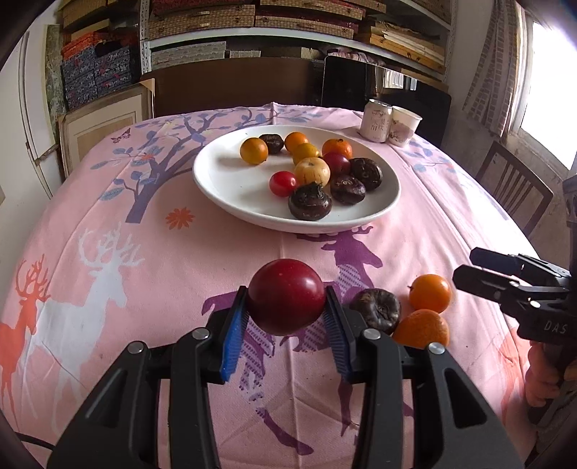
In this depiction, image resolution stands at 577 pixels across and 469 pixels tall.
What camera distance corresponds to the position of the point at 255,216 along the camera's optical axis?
0.176 meters

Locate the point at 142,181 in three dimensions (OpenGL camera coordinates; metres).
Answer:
(-0.204, 0.081, -0.264)

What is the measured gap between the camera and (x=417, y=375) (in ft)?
0.199

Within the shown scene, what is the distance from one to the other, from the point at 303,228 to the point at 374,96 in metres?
1.203

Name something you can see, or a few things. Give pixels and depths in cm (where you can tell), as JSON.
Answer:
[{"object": "wooden chair", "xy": [516, 187]}, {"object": "white plate", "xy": [217, 181], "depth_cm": 25.0}, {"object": "dark red plum", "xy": [286, 296], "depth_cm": 9.7}]

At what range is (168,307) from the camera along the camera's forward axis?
15.2 centimetres

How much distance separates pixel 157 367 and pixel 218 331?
30 mm

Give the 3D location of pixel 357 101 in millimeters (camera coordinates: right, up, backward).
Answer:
(386, 727, -983)

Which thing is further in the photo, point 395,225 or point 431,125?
point 431,125

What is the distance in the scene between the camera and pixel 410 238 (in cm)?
22.9

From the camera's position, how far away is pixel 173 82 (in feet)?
2.602

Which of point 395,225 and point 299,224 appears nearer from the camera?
point 299,224

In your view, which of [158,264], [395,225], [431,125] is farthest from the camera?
[431,125]

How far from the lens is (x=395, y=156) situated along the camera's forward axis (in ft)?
1.257

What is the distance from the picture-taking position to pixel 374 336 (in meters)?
0.074

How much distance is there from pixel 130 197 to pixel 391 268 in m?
0.322

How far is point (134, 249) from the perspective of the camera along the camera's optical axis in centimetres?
18.4

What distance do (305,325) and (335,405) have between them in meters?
0.071
